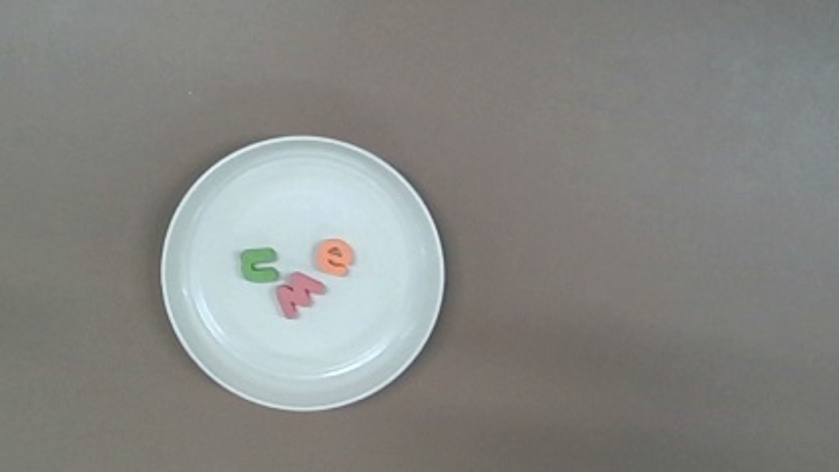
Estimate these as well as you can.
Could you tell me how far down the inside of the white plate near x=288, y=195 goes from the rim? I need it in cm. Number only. 1.6
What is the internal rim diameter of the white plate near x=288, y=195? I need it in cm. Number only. 18.9
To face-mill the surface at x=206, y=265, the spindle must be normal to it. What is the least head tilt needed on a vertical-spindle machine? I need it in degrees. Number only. 12
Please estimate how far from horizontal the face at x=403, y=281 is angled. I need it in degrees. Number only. 17
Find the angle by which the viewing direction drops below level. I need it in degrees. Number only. 80
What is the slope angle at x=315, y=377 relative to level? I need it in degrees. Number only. 20
